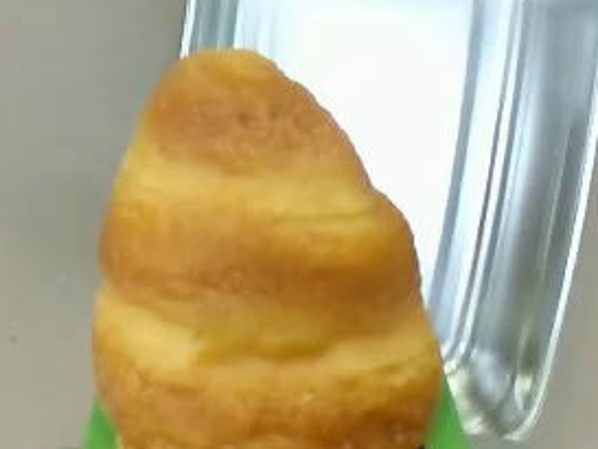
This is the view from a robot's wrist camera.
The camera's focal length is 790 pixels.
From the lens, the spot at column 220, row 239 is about 103 mm away.
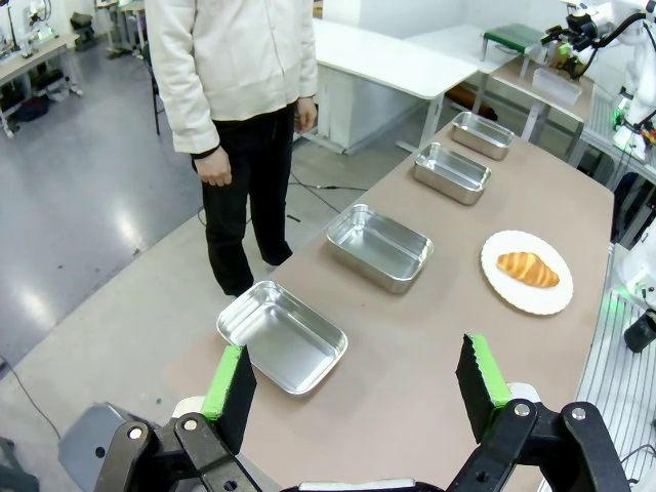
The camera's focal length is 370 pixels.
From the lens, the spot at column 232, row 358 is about 126 mm away.
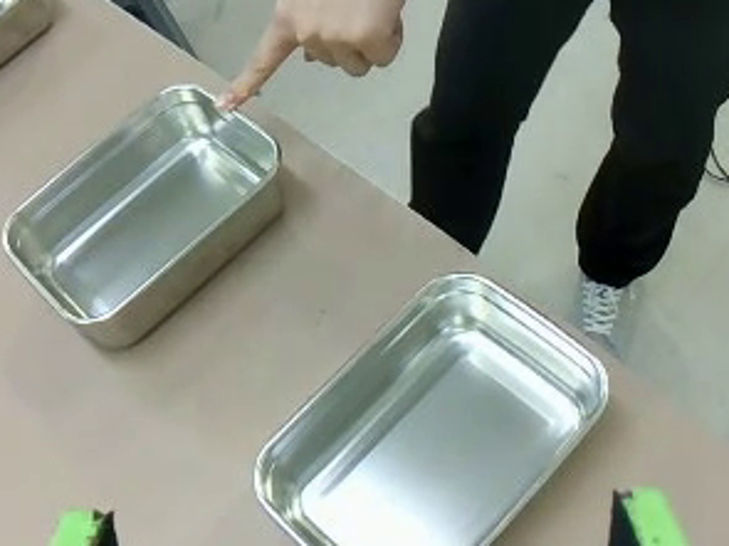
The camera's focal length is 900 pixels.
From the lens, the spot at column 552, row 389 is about 533 mm away.
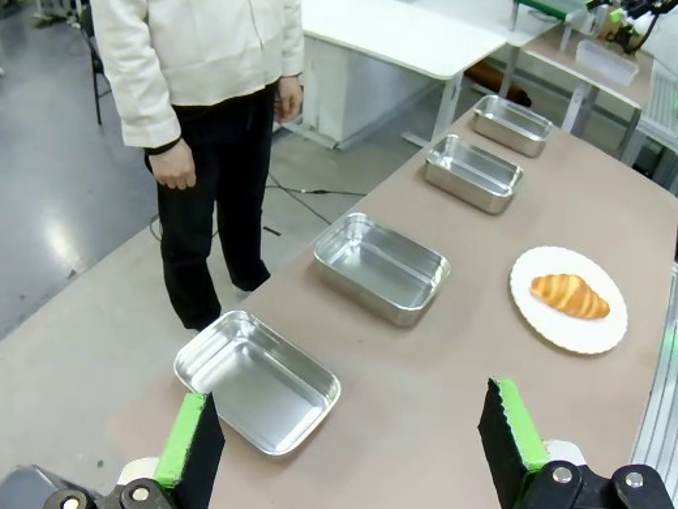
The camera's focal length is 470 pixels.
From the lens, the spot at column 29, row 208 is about 2013 mm away.
